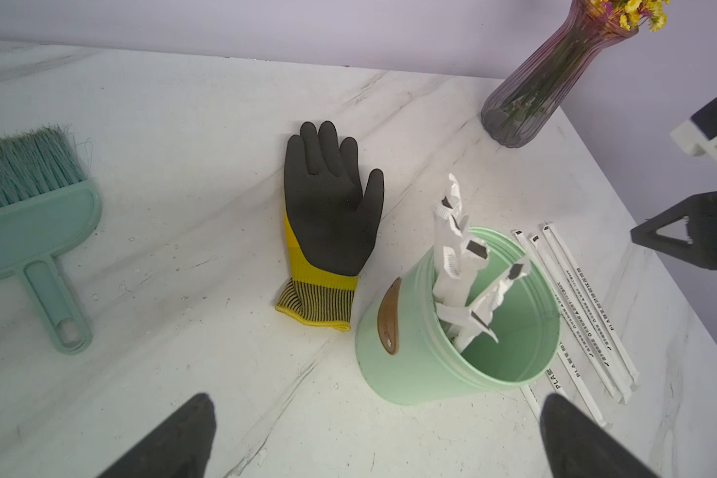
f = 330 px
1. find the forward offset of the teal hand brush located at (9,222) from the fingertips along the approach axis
It's 7 in.
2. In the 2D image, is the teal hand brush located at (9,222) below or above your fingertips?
The teal hand brush located at (9,222) appears above the fingertips in the 2D image.
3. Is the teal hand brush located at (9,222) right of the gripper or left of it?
I'm going with left.
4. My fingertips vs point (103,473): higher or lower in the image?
In the image, the fingertips appear higher than point (103,473).
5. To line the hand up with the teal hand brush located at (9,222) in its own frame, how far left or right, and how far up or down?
Move 12 in left and 1 in down.
